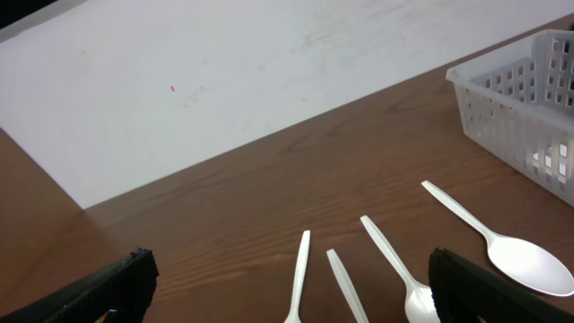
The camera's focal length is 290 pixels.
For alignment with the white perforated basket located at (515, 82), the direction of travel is right.
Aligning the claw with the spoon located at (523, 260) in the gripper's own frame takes 18.0 cm to the right and 9.3 cm down.
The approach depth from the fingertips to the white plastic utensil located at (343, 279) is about 12.7 cm.
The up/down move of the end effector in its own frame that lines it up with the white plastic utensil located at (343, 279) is 14.8 cm down.
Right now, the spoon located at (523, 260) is 22.4 cm from the gripper tips.
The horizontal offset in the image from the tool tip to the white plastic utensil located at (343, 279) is 5.2 cm to the right.
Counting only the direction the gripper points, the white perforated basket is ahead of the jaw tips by 28.9 cm.
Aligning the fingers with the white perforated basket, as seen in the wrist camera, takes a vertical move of 0.5 cm up.
